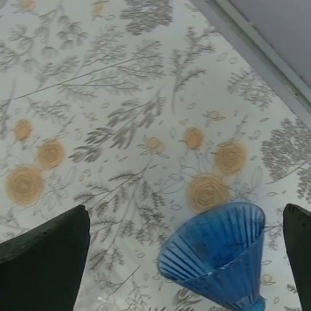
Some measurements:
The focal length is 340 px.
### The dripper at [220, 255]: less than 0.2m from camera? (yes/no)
no

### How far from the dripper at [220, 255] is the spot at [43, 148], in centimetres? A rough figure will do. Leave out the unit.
20

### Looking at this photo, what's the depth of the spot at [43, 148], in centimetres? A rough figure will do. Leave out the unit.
35

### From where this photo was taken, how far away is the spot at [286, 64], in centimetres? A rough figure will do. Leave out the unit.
32

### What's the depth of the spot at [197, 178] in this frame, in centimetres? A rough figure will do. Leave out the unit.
32

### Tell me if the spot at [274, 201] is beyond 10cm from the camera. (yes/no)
yes

